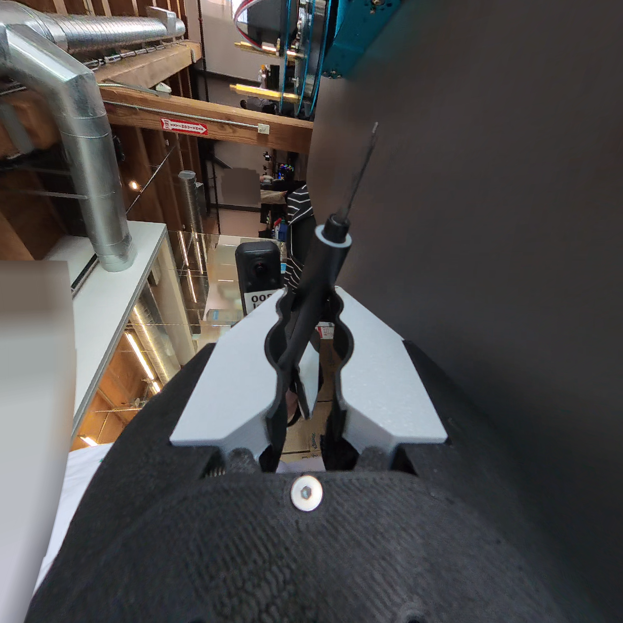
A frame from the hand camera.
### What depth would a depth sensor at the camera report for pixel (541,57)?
2.9 inches

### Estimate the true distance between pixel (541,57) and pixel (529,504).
4.4 inches

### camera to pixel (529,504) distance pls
2.0 inches

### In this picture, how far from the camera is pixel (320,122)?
13.4 inches

